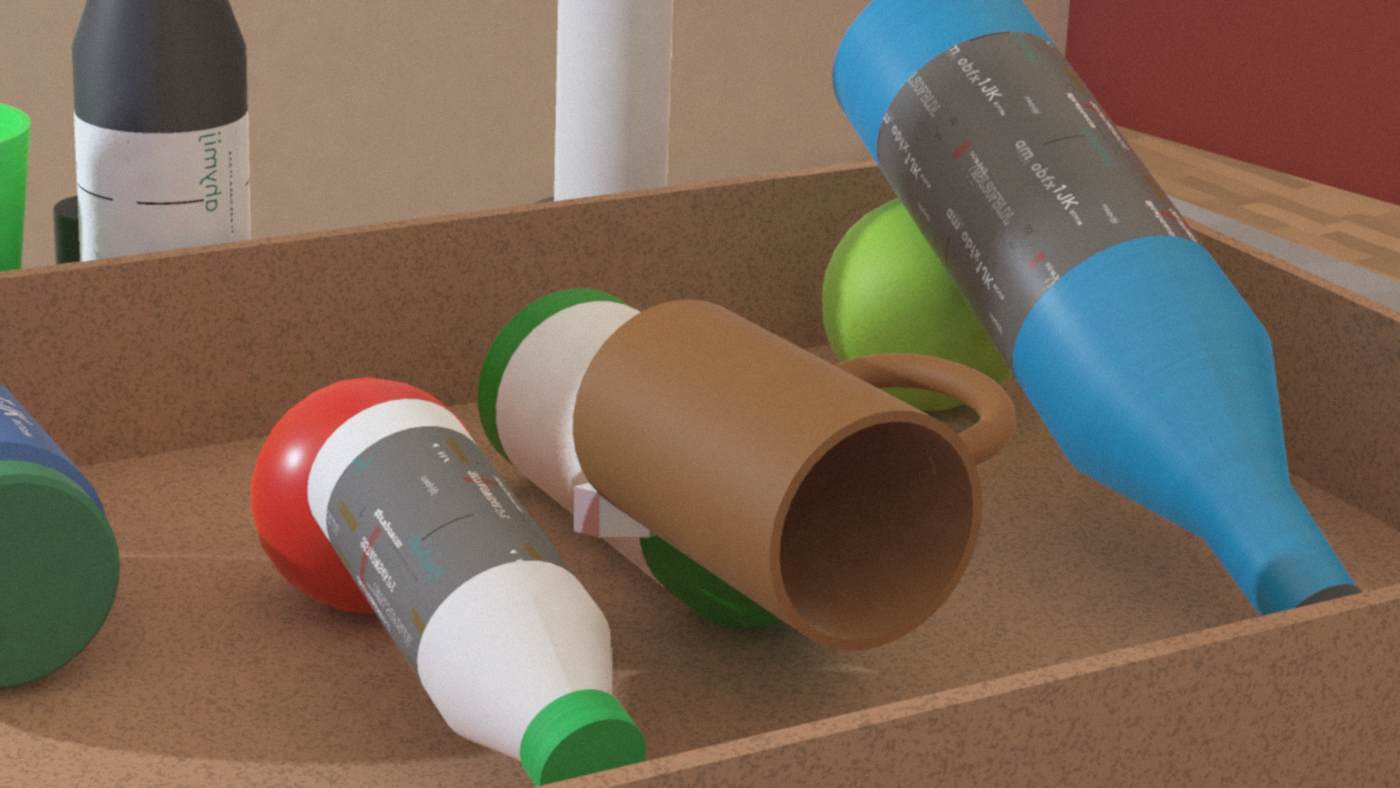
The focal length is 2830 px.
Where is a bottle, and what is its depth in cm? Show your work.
Location: (472, 591)
Edge pixels: (402, 652), (555, 551)
Span in the image = √((555 − 402)² + (652 − 551)²) = 183 px
Actual span ≈ 4.9 cm
Distance = focal length × actual span / span in the image = 2830 × 4.9 / 183 = 75.8 cm
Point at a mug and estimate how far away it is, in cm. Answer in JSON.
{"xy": [743, 443], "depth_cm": 74.2}
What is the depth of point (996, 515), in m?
0.972
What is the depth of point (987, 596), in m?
0.910
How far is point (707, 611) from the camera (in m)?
0.865
